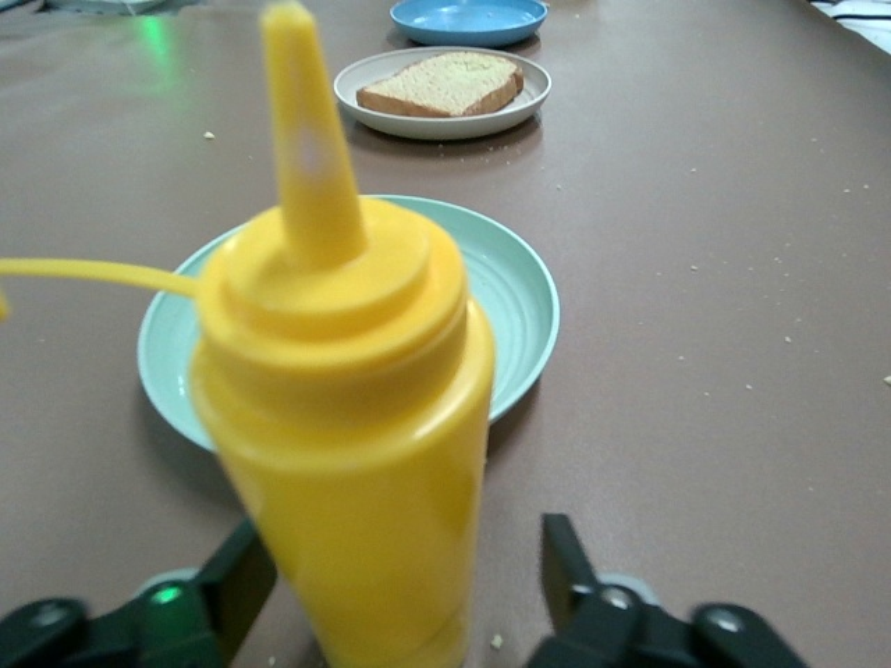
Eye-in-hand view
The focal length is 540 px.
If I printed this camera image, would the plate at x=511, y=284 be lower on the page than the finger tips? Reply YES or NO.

NO

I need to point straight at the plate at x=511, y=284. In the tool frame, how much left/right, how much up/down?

Right: 4.6 centimeters, up: 7.2 centimeters

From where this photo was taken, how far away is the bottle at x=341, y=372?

6.3 centimeters

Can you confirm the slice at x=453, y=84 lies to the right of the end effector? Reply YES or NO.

YES

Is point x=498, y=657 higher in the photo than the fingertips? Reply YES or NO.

NO

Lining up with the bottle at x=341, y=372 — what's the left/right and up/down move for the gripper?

Left: 0.2 centimeters, up: 6.7 centimeters

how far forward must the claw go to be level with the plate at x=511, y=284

13.7 centimeters

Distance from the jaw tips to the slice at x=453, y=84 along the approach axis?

35.9 centimeters

